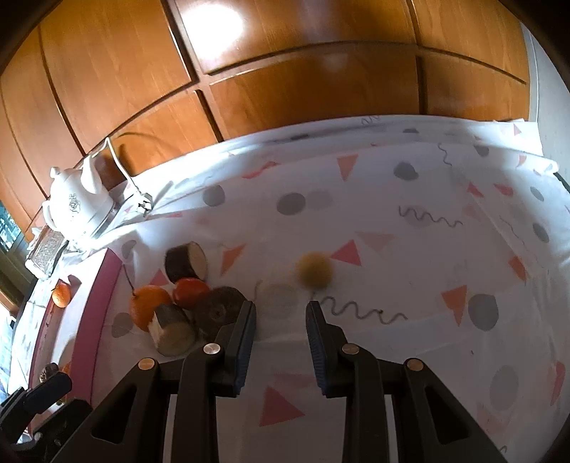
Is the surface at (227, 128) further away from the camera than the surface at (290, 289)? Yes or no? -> Yes
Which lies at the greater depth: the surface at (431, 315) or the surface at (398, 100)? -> The surface at (398, 100)
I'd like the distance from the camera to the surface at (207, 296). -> 0.145 meters
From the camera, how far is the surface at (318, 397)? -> 0.105 meters
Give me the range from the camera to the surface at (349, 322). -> 0.133 meters
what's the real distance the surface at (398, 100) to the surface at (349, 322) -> 0.378 meters
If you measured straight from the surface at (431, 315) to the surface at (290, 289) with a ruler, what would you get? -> 0.105 meters
